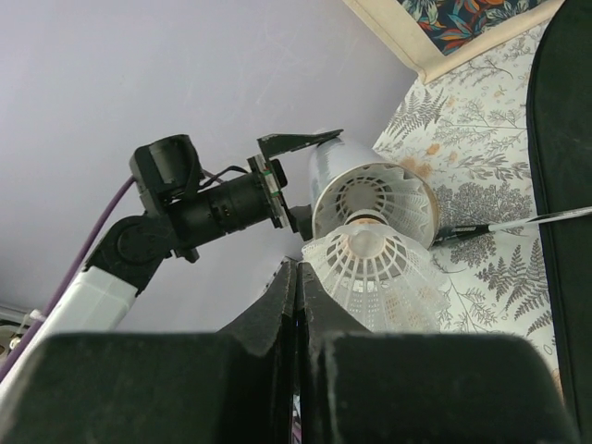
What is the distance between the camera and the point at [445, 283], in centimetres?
41.7 centimetres
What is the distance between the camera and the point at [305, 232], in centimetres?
37.9 centimetres
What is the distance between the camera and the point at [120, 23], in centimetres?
52.8 centimetres
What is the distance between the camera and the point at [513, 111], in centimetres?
44.3 centimetres
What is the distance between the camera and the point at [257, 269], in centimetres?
75.6 centimetres
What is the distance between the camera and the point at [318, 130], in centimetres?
68.3 centimetres
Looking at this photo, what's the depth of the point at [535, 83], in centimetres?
41.2 centimetres
